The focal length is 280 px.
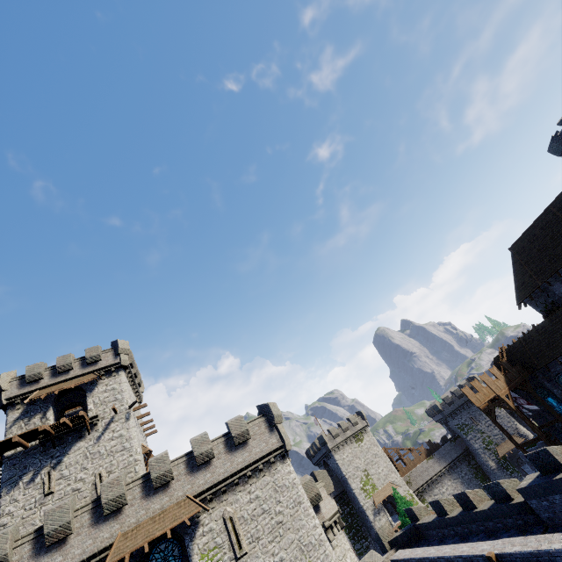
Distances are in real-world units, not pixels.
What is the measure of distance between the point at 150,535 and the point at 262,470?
26.0ft

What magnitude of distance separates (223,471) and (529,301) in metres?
36.9

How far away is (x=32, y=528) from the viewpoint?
21219mm

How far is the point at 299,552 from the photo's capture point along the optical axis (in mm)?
18766

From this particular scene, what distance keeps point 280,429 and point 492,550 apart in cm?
1459

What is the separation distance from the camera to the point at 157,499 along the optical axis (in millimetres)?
19172

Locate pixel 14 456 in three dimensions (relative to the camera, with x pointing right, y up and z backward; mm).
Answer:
(-22792, -14982, -24031)

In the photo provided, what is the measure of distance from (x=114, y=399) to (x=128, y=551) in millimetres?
14631

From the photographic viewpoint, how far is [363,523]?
48.6 m

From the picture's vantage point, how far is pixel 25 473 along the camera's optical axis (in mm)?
23344

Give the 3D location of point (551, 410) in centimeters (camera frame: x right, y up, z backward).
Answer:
(2675, -1279, -2775)

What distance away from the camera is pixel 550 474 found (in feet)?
43.5

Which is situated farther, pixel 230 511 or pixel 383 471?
pixel 383 471

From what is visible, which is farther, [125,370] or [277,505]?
[125,370]

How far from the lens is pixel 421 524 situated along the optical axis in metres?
21.4

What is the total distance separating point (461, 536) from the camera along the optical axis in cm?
1820

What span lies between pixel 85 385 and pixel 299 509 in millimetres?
23906

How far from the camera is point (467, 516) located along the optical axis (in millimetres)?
17531

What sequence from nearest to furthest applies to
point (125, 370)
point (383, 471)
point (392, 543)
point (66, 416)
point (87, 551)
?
point (87, 551) → point (392, 543) → point (125, 370) → point (66, 416) → point (383, 471)

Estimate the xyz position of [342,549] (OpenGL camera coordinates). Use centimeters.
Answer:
(508, -2232, -2338)

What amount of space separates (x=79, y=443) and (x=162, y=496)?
38.8ft

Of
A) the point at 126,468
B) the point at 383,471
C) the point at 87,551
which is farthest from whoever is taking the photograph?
the point at 383,471

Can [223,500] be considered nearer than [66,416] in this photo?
Yes
